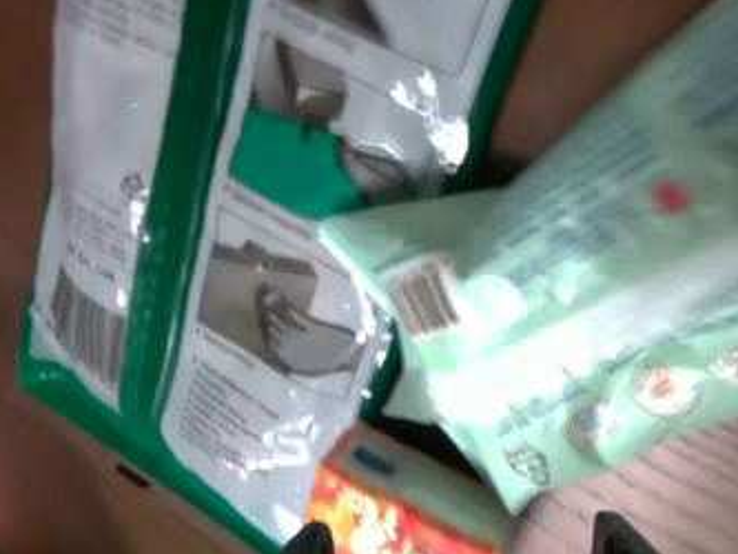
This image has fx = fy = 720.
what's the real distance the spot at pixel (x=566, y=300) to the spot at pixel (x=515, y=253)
13 mm
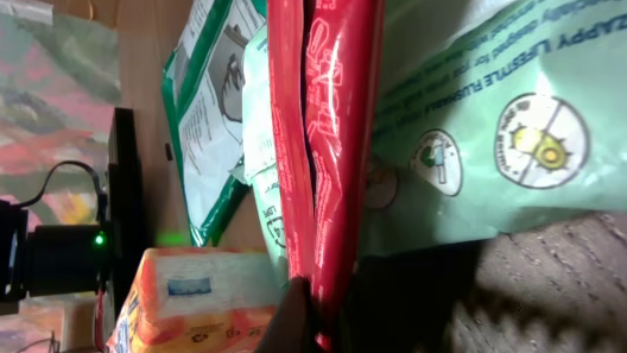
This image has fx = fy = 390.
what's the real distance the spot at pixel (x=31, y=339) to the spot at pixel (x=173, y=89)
1764 mm
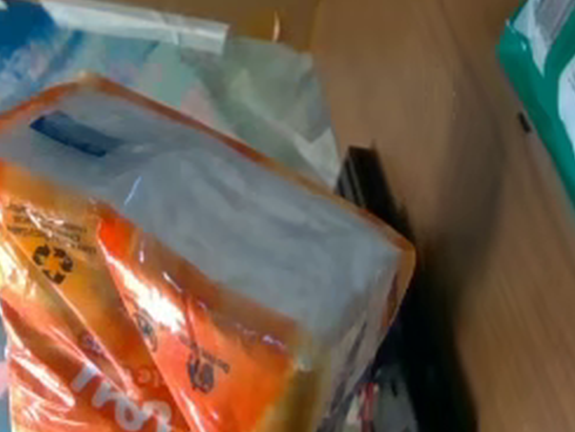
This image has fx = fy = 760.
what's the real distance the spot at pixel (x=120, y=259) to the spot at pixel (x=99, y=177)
11 mm
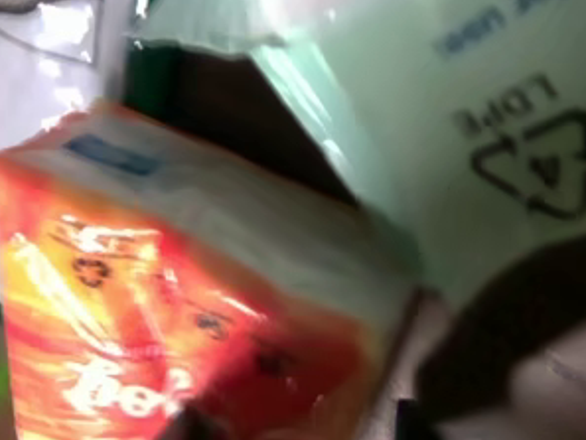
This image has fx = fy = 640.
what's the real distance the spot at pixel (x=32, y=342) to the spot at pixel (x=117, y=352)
14 mm
